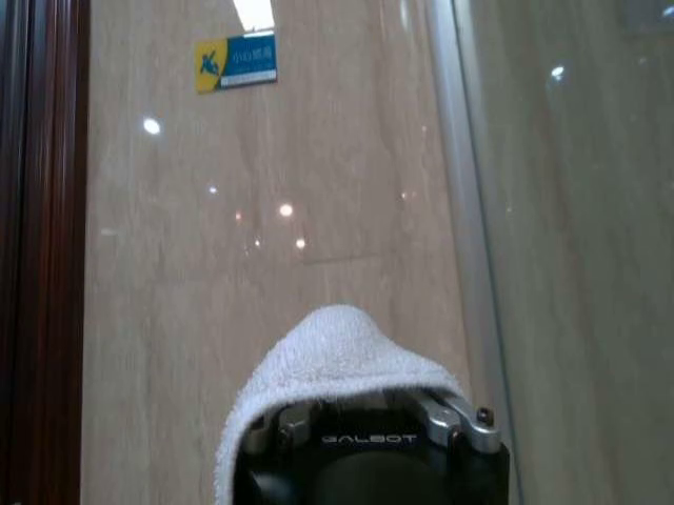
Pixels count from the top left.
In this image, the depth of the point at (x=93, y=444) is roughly 44.1 centimeters.
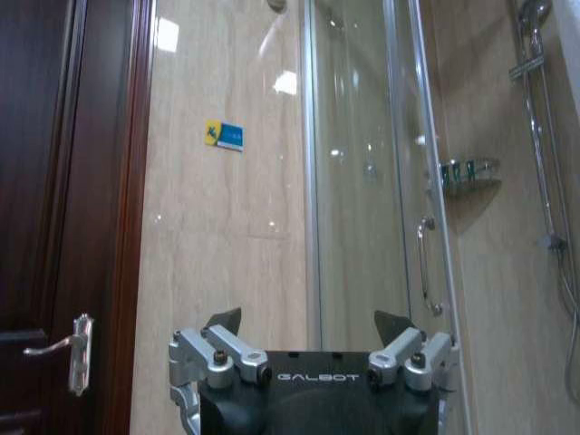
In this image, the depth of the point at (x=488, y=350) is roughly 126.2 centimeters.
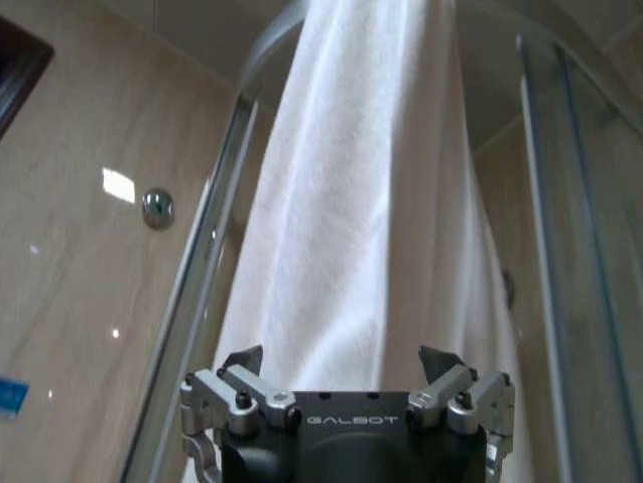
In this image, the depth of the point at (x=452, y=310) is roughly 33.1 centimeters.
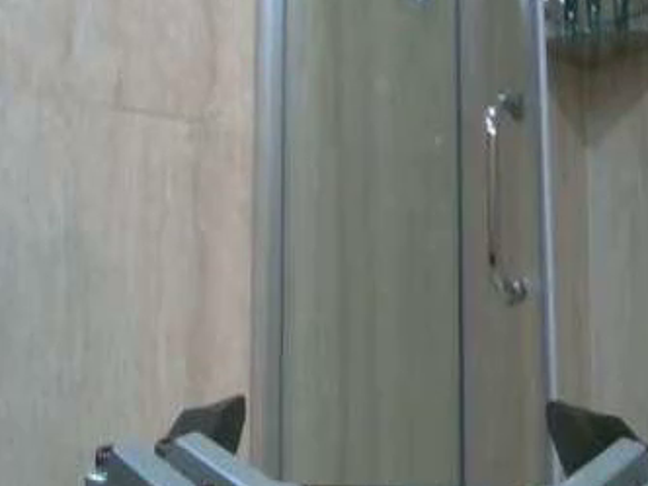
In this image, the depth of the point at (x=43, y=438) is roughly 80.1 centimeters.
